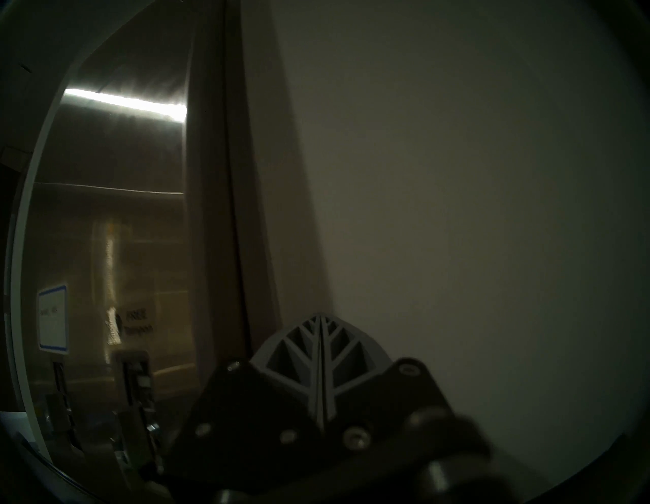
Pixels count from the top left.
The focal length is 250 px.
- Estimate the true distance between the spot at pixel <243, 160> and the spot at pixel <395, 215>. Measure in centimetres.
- 13.2 centimetres
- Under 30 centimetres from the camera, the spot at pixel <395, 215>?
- yes
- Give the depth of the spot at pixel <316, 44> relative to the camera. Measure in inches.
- 8.4 inches
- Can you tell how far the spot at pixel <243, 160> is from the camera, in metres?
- 0.203 metres
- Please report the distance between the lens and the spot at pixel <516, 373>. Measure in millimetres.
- 125 millimetres
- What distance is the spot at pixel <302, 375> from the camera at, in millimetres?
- 87 millimetres
